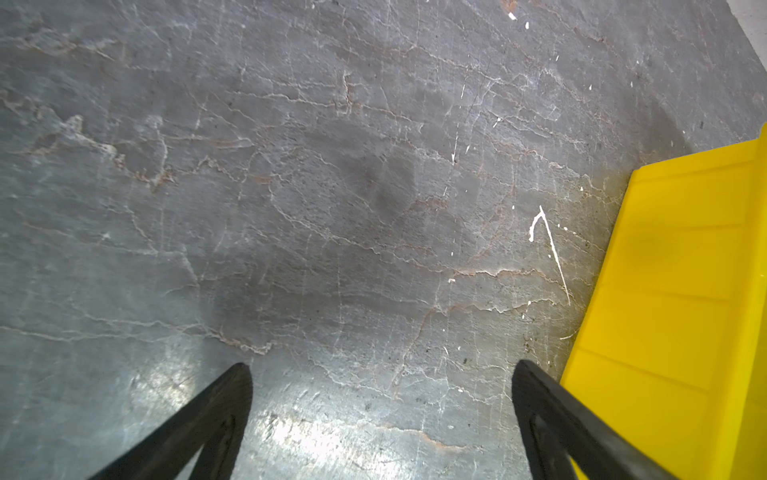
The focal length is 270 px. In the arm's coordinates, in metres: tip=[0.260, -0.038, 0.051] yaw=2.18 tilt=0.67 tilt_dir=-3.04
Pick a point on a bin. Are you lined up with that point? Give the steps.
Bin: at (667, 367)
Going straight down, the gripper lands at: (348, 350)
Gap right in the picture ≈ 0.158 m
Gap up in the picture ≈ -0.011 m
Picture right, in the arm's axes = (cos(yaw), sin(yaw)) = (cos(2.18), sin(2.18)) = (-0.572, 0.820)
Picture up, in the arm's axes = (-sin(yaw), cos(yaw)) = (-0.820, -0.572)
Move = gap right * picture right + gap up * picture up = 0.158 * (-0.572, 0.820) + (-0.011) * (-0.820, -0.572) = (-0.081, 0.136) m
Target = tip + move = (0.260, -0.038) + (-0.081, 0.136) = (0.179, 0.098) m
Length of the move = sqrt((-0.081)^2 + 0.136^2) = 0.158 m
Lined up (within 0.02 m)? 0.158 >= 0.02, so no
